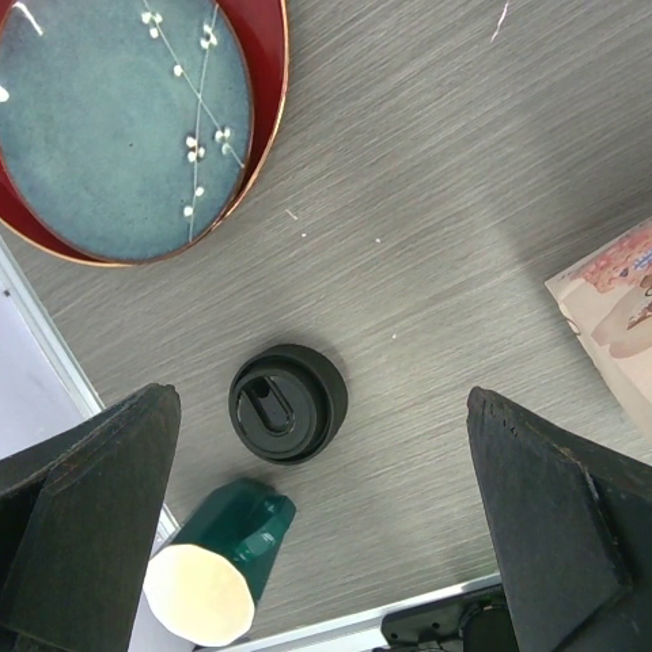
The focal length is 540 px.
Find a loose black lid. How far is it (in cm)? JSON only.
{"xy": [290, 401], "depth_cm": 39.1}
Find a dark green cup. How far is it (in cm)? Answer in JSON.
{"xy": [224, 564], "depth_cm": 35.5}
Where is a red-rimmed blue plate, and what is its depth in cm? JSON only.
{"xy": [103, 124], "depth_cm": 39.6}
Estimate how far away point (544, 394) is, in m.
0.392
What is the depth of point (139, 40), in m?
0.373
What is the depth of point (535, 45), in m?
0.334
